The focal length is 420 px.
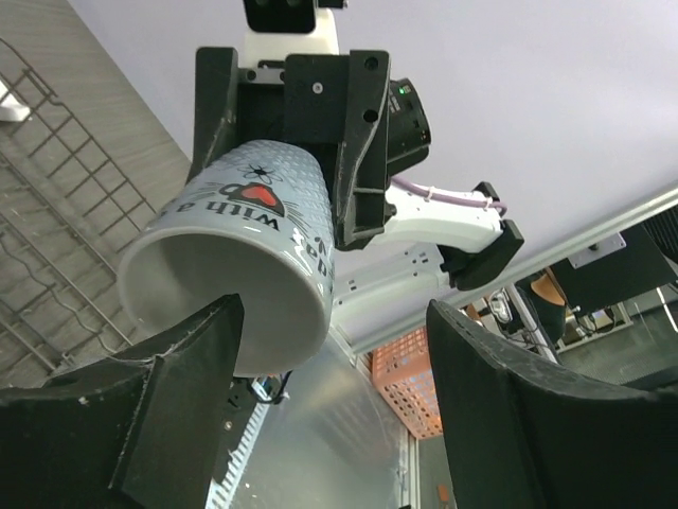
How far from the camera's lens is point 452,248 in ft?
1.758

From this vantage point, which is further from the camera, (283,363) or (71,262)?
(71,262)

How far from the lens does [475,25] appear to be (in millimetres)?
688

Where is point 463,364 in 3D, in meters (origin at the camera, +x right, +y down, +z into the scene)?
(0.031, 0.027, 0.104)

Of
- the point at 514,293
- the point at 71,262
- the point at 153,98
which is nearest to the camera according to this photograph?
the point at 71,262

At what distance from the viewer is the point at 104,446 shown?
0.061m

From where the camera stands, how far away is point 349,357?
3.147ft

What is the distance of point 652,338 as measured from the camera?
439.6 cm

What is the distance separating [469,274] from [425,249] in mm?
75

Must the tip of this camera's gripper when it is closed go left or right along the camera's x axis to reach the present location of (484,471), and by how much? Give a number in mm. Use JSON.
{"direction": "right", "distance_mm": 34}

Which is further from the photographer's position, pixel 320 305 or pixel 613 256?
pixel 613 256

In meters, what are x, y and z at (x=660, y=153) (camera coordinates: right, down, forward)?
(0.571, -0.183, 0.727)

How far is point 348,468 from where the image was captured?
2.417ft

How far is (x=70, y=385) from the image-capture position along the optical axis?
67 millimetres

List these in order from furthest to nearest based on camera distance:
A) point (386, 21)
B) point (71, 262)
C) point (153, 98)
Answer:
1. point (153, 98)
2. point (386, 21)
3. point (71, 262)

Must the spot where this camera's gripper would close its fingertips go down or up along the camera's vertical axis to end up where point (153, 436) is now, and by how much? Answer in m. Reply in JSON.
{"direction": "down", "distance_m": 0.017}

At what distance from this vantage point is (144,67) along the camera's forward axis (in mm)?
782

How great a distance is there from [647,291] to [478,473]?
3.251 ft

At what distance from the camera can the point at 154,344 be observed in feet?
0.312

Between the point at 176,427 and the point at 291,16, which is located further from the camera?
the point at 291,16

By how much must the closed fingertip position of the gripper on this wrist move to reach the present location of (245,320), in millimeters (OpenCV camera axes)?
(-33, 7, 7)

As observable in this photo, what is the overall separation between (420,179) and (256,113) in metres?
0.596

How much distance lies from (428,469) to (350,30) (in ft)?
3.249

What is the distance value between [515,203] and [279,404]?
57.0 centimetres

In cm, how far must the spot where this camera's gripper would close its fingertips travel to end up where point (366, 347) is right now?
84.4

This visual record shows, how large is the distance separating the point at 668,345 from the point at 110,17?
17.708 ft

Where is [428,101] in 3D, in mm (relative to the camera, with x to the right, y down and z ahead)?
(162, -280, 746)
